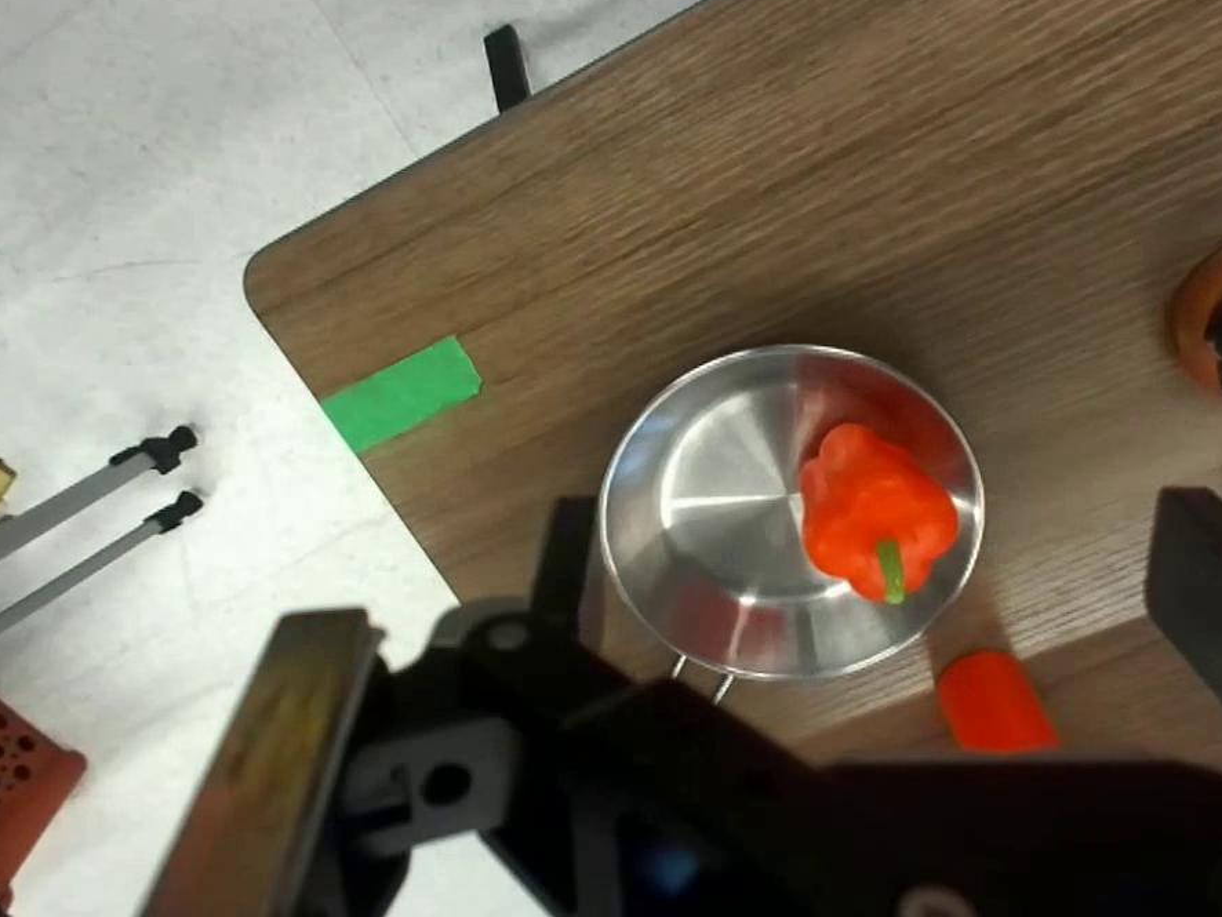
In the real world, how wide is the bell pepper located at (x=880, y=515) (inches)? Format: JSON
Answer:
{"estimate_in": 2.2}
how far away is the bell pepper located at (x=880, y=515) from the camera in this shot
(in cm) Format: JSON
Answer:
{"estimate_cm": 32.9}
